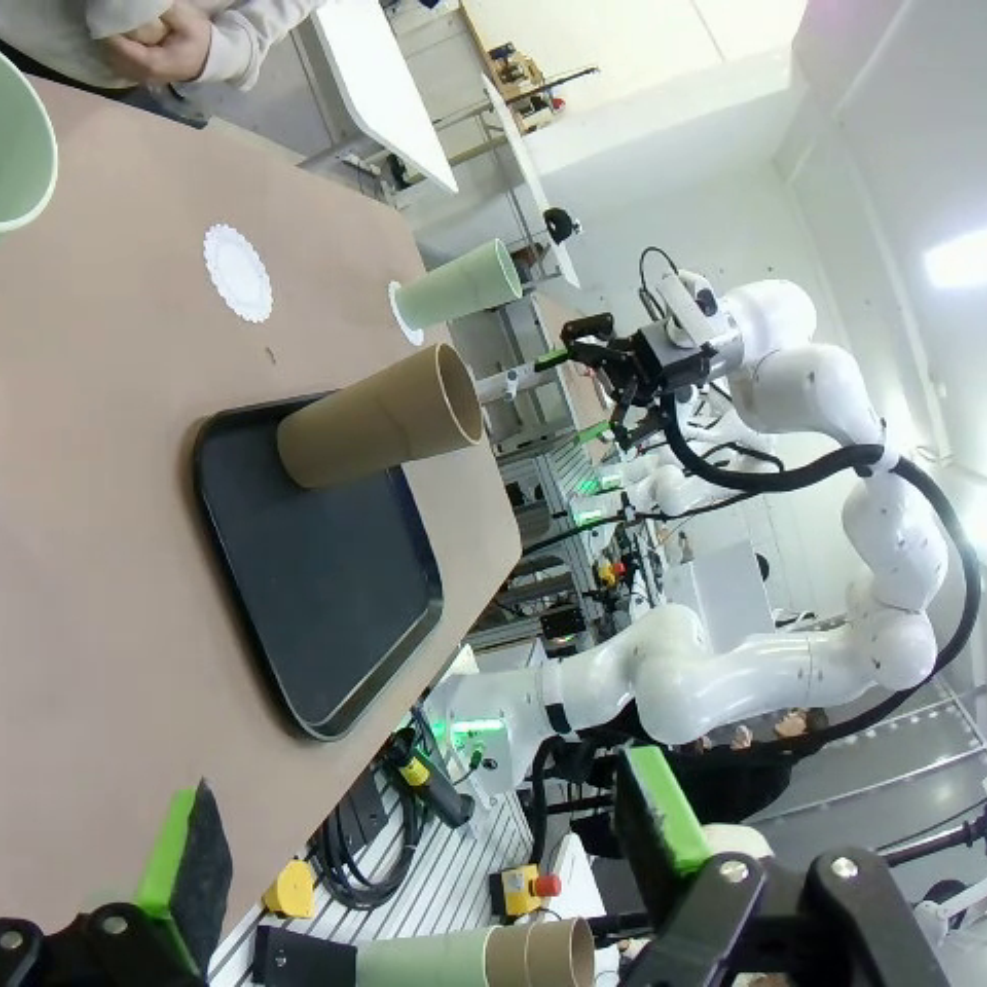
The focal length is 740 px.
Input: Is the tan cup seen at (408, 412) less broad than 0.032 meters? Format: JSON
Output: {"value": false}
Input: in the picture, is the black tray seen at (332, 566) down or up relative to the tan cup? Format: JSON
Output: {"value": "down"}
